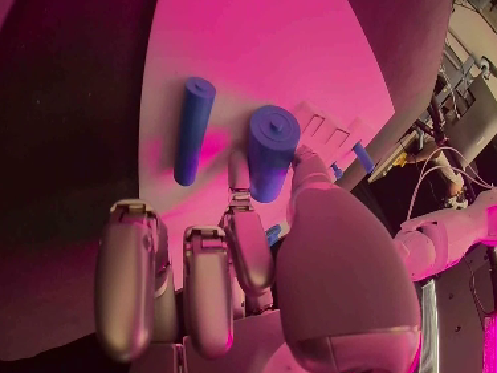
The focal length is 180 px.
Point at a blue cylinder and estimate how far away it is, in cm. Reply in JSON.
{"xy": [199, 96], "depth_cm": 6.3}
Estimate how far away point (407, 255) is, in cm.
27.8
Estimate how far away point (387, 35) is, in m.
0.114
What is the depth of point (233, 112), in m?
0.099
